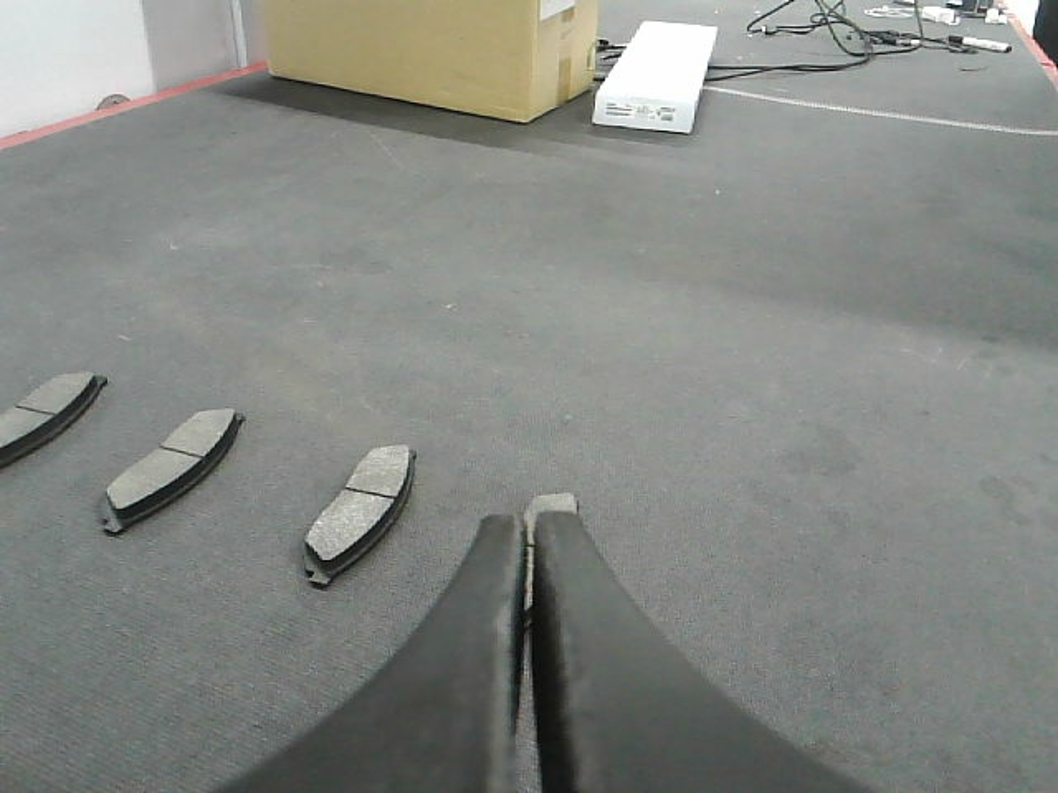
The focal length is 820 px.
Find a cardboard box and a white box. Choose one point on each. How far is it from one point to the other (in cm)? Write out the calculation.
Cardboard box: at (505, 58), depth ≈ 111.3 cm
White box: at (652, 90), depth ≈ 115.4 cm
Gap across the image ≈ 20.8 cm
Depth gap = 115.4 − 111.3 = 4.1 cm
Straight-line distance = √(gap across the image² + depth gap²) = √(20.8² + 4.1²) = 21.2 cm
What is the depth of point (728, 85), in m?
1.401
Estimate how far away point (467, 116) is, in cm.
117.0
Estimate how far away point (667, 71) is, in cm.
124.3
